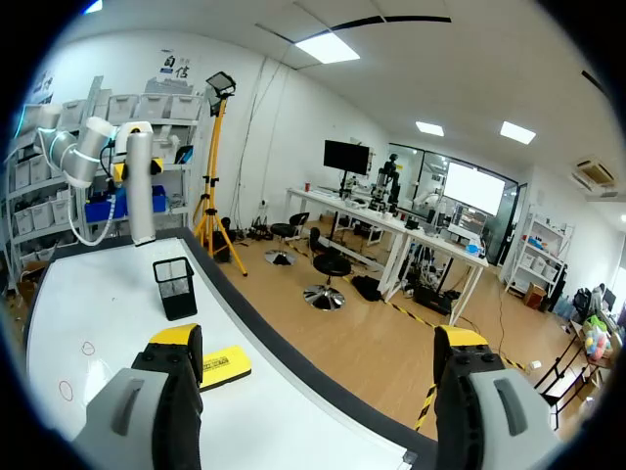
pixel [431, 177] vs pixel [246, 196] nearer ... pixel [246, 196]
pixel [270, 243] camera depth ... 8.9 feet
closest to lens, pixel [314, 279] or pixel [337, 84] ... pixel [314, 279]
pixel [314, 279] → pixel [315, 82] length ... 10.4 feet
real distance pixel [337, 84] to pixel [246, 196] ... 8.1 feet
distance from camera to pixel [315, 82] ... 9.2 feet
